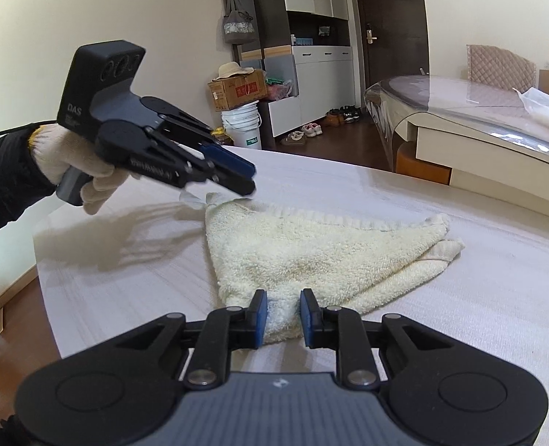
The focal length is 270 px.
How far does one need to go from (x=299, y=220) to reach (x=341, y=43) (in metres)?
3.41

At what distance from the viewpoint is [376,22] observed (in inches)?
96.60

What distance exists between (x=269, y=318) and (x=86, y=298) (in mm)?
183

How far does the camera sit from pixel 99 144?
0.17 metres

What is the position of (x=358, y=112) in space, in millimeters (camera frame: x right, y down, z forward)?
(964, -1299, 2886)

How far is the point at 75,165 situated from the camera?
7.72 inches

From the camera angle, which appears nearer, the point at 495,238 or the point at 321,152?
the point at 495,238

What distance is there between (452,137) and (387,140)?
0.13 metres

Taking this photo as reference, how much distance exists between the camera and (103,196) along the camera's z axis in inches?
8.95

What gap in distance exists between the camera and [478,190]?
0.26 metres

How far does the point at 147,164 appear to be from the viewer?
18.5 centimetres

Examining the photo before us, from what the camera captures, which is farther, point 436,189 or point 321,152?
point 321,152

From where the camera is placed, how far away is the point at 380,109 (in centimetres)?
38.2

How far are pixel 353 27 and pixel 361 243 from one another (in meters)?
3.47

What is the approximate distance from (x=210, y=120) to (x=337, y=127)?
136.2 centimetres

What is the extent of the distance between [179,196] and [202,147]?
116 millimetres

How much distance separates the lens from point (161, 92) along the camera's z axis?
1690mm

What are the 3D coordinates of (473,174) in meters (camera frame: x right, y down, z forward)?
(0.230, -0.060, 0.251)

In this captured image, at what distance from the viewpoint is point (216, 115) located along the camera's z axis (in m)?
2.10

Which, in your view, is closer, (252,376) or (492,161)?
(252,376)

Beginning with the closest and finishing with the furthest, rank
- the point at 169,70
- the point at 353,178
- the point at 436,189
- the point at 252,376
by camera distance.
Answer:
the point at 252,376, the point at 436,189, the point at 353,178, the point at 169,70

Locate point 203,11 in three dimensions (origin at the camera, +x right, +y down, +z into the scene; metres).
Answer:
(-0.585, -1.715, 1.648)

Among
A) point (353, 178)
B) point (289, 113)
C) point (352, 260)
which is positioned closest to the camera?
point (352, 260)
